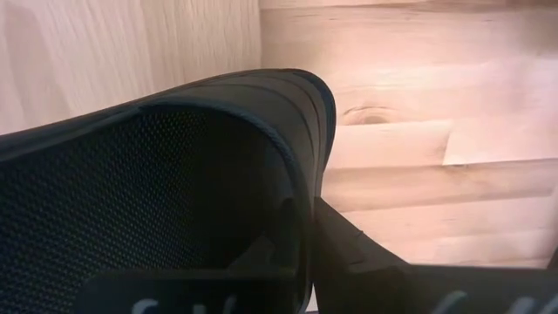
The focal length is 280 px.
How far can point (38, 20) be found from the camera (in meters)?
0.18

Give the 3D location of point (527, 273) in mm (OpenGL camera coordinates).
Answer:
(32, -14, -35)

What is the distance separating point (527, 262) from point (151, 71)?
18.47 inches

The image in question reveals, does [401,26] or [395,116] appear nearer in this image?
[401,26]

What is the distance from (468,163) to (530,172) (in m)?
0.07

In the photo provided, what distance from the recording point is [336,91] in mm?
238

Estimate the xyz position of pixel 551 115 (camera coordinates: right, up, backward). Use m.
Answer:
(0.260, 0.040, -0.264)

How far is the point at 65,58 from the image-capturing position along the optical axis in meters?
0.19

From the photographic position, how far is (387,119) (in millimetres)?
253

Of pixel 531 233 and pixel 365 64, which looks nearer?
pixel 365 64

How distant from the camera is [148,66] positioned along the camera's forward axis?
190 millimetres

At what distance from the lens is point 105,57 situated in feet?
0.62

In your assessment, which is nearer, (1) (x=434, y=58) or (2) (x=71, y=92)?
(2) (x=71, y=92)

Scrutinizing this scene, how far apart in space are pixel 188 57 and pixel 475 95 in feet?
0.80

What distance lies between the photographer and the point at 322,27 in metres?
0.22

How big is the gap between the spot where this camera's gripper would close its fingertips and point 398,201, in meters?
0.22

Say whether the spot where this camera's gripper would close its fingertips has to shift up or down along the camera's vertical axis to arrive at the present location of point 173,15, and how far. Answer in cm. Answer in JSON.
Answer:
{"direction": "up", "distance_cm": 10.9}

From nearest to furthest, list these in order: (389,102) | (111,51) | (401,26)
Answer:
(111,51) < (401,26) < (389,102)

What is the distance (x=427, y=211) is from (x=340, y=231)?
27.2 centimetres

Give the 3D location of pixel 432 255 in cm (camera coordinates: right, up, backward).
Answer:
(18.5, -11.4, -33.1)

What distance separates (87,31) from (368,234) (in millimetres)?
306

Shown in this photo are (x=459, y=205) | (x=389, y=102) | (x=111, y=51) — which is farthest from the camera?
(x=459, y=205)

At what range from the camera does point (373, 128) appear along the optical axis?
0.26 m

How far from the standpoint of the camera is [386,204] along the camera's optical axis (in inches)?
11.56

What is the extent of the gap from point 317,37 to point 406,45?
0.07 m

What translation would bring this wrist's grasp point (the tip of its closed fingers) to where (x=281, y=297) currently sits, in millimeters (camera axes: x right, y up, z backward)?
(-10, 1, 74)

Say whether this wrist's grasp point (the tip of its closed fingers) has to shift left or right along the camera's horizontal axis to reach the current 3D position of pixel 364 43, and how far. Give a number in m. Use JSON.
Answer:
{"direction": "right", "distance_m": 0.059}
